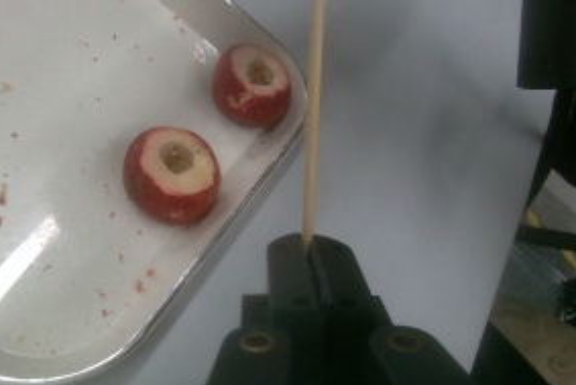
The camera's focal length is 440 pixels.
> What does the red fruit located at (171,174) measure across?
2.9 centimeters
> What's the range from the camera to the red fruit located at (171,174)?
13.1 centimeters
